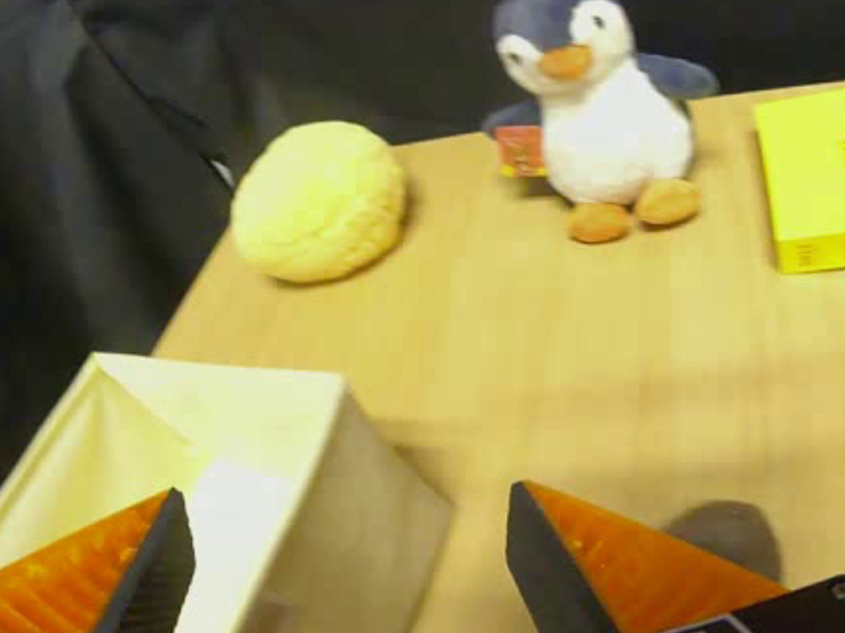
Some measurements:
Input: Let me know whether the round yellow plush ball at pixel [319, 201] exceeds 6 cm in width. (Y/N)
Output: Y
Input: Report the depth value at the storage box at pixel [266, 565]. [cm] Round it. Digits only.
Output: 21
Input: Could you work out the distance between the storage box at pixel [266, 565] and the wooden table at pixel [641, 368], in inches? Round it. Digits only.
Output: 11
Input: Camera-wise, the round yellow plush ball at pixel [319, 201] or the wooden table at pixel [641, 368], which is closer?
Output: wooden table
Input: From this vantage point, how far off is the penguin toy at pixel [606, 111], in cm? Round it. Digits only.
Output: 44
